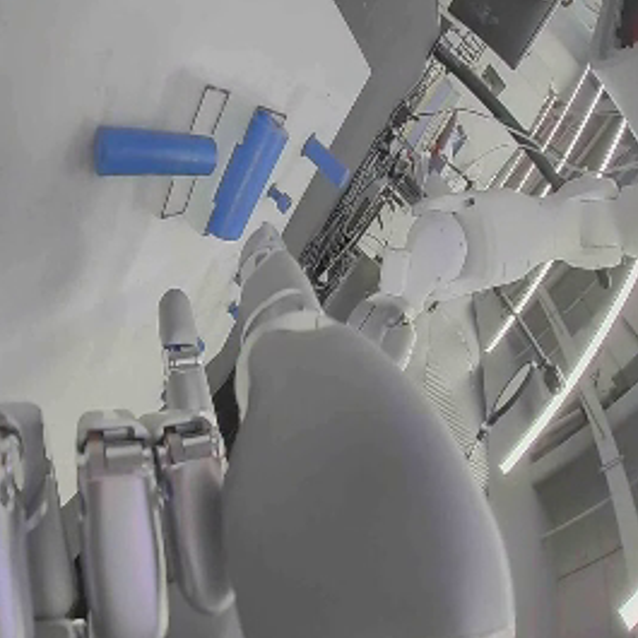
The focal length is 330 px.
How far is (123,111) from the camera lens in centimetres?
10.0

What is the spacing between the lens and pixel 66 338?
0.444 ft

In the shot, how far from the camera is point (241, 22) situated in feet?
0.417

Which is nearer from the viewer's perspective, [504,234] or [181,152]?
[181,152]

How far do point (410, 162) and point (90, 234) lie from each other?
1139 mm

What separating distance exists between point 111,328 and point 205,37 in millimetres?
144

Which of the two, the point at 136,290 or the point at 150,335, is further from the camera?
the point at 150,335

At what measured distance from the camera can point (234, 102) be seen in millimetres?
160

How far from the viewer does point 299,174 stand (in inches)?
12.68

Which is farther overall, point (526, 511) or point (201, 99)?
point (526, 511)

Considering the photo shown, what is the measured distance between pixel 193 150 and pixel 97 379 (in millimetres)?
147

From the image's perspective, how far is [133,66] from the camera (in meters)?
0.092

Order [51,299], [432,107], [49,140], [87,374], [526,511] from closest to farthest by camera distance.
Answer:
1. [49,140]
2. [51,299]
3. [87,374]
4. [432,107]
5. [526,511]

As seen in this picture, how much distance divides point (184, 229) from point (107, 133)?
101mm

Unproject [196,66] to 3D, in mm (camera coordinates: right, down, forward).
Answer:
(-48, -89, 120)

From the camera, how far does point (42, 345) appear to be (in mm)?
119

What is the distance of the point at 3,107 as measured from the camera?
5.6 cm

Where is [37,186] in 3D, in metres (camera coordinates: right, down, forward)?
(-0.092, -0.040, 0.080)

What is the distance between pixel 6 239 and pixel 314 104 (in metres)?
0.232

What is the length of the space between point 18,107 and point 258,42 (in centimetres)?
11.9

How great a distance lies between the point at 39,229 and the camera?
90 millimetres

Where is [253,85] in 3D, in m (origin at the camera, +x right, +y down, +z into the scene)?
(-0.032, -0.106, 0.166)

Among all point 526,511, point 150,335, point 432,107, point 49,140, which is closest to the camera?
point 49,140
